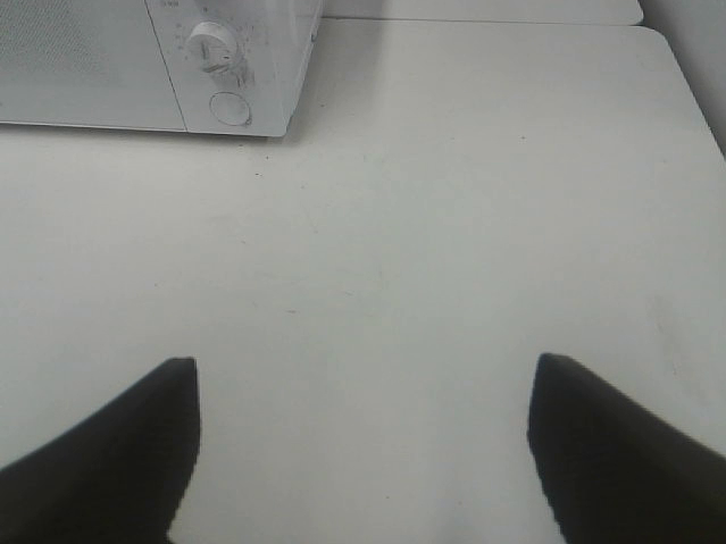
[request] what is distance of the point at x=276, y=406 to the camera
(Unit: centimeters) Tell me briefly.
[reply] 37.4 centimeters, roughly.
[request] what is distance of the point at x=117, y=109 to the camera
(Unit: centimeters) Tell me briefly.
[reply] 51.3 centimeters from the camera.
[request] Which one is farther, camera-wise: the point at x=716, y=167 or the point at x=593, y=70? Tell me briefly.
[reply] The point at x=593, y=70 is the farther one.
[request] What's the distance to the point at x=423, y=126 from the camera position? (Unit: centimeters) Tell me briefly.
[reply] 54.8 centimeters from the camera.
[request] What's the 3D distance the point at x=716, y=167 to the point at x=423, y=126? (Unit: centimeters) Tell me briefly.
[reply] It's about 26.3 centimeters.
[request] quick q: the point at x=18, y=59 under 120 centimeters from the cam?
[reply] yes
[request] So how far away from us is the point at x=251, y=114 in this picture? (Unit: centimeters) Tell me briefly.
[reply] Roughly 50.1 centimeters.
